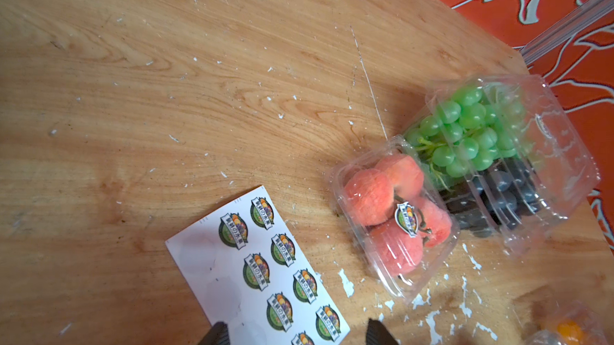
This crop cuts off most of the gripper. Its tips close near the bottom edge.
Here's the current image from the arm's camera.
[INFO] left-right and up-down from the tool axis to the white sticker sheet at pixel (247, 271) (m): left 0.031; down 0.021
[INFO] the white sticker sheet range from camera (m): 0.155
